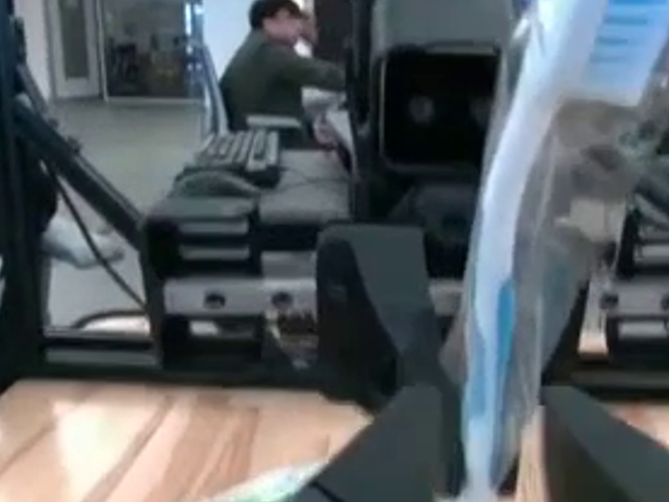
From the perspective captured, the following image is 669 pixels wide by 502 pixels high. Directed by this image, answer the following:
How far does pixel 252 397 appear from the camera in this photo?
665mm

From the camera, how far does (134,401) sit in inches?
25.87

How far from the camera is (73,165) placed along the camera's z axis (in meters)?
0.657

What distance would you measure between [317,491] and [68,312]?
722 millimetres

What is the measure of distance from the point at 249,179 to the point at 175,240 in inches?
37.20

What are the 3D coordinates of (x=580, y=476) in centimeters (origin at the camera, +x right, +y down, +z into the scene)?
(2.7, 2.5, 8.3)

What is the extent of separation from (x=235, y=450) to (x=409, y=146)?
386mm

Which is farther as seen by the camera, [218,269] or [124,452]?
[124,452]

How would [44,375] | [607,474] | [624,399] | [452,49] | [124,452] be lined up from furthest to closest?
1. [44,375]
2. [624,399]
3. [124,452]
4. [452,49]
5. [607,474]

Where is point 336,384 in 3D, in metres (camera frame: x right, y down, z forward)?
(0.001, 0.041, 0.240)

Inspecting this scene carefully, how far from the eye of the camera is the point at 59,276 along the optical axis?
29.38 inches

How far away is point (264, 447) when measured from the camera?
58.4 centimetres

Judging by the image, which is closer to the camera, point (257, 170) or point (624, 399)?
point (624, 399)

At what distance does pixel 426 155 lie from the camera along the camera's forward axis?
25.4 cm

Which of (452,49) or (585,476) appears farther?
(452,49)

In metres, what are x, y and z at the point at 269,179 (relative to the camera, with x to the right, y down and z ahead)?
(-0.094, -0.106, 1.199)

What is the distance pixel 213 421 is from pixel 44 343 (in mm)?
196

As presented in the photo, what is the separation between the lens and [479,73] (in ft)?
0.773

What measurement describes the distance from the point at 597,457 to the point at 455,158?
0.604 feet

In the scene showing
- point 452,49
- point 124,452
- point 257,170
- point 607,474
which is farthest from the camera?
point 257,170

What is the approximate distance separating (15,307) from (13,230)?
0.067m

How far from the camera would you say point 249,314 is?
0.829 feet

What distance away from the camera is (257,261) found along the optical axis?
0.252 m
